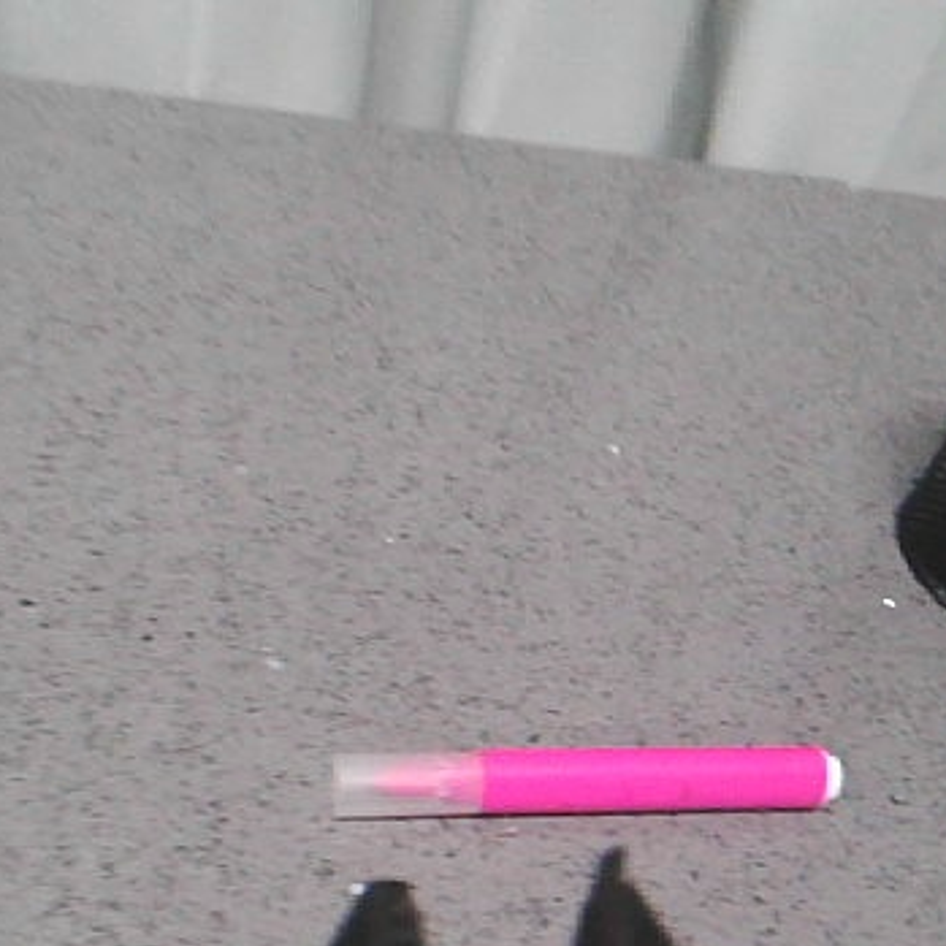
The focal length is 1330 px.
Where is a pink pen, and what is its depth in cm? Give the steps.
Location: (662, 779)
Opposite edges: (334, 785), (841, 775)
Size in pixels = sqrt((841 - 334)^2 + (785 - 775)^2) = 507 px
Physical size: about 13.0 cm
Distance from the camera = focal length * physical size / size in pixels = 1330 * 13.0 / 507 = 34.1 cm
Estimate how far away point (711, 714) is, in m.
0.366
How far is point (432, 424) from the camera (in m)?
0.424
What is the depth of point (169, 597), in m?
0.351
